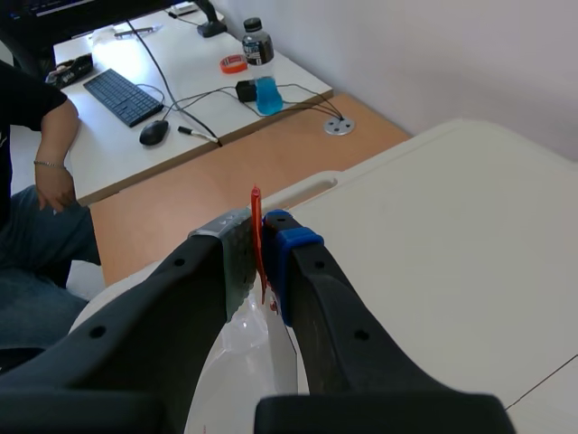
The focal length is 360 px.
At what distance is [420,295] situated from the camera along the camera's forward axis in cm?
31.3

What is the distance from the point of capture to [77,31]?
1035mm

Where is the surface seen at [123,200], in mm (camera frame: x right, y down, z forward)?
(-383, -33, 788)

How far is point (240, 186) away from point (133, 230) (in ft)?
0.780

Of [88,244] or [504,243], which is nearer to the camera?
[504,243]

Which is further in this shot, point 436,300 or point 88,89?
point 88,89

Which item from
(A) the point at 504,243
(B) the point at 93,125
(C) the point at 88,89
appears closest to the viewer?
(A) the point at 504,243

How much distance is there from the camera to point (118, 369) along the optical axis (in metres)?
0.061

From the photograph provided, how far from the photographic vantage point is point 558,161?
39.4 centimetres

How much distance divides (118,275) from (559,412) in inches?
25.81

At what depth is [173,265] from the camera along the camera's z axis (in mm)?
87

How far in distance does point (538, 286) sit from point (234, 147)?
2.305ft

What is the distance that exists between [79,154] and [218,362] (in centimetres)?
91.3

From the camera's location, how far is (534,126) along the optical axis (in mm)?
549

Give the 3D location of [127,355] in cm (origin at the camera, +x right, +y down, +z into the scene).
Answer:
(-3.0, 2.5, 6.3)

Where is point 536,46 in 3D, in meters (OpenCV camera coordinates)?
(0.340, -0.237, 0.490)

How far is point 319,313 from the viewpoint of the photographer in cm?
7.4

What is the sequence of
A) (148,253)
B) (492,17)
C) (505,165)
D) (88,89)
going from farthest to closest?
(88,89) → (148,253) → (492,17) → (505,165)

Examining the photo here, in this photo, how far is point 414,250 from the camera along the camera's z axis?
345 mm

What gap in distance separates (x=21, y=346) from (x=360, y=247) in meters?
0.877

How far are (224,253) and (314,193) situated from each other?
1.056 feet

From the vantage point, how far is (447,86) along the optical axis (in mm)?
659

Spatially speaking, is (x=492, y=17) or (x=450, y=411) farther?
(x=492, y=17)
